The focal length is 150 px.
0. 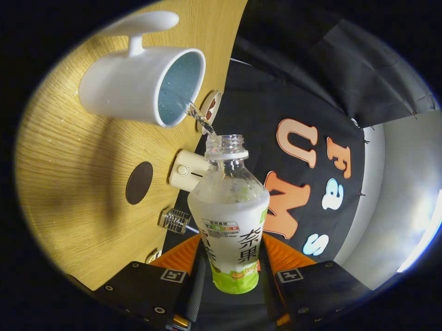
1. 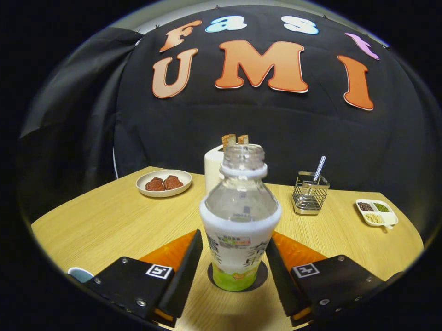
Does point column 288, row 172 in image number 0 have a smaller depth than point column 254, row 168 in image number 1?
No
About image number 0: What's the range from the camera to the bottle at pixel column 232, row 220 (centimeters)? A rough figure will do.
8
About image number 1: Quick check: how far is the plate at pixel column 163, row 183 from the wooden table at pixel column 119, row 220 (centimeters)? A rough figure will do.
21
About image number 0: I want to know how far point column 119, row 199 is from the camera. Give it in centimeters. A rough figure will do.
19
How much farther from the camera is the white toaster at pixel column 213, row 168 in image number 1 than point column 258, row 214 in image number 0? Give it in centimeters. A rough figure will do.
20
